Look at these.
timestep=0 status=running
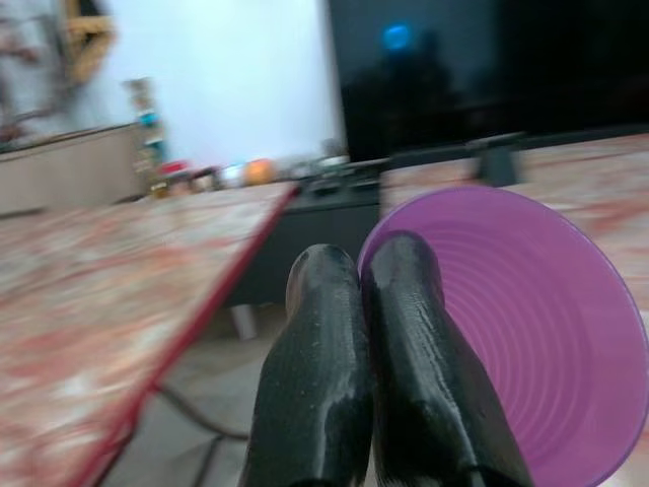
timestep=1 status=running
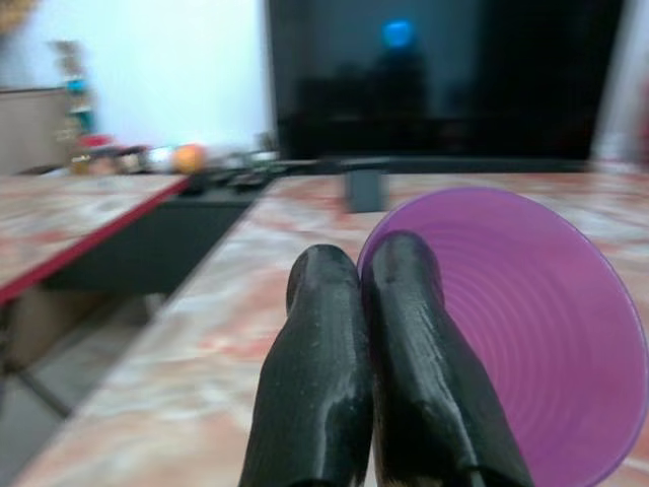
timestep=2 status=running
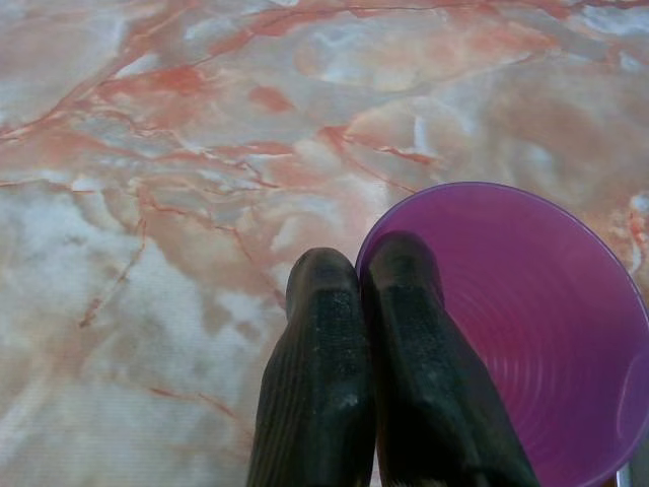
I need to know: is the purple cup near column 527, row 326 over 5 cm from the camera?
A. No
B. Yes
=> B
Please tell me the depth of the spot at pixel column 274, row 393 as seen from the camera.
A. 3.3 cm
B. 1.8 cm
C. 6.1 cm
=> C
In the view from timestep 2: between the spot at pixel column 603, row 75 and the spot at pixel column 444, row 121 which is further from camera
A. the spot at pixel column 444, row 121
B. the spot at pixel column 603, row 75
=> B
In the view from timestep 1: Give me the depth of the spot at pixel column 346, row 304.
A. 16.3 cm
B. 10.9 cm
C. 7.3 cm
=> C
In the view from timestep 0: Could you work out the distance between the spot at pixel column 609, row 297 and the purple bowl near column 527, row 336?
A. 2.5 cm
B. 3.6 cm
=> A
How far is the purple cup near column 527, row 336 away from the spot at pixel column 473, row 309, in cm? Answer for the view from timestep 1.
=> 1.8 cm
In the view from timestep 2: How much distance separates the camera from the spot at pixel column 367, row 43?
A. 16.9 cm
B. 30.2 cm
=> B
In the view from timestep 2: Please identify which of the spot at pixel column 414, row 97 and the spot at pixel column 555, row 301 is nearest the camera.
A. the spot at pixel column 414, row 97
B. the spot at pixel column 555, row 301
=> B
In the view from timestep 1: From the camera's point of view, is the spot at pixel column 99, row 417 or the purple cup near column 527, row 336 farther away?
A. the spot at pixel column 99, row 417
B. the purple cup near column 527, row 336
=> A
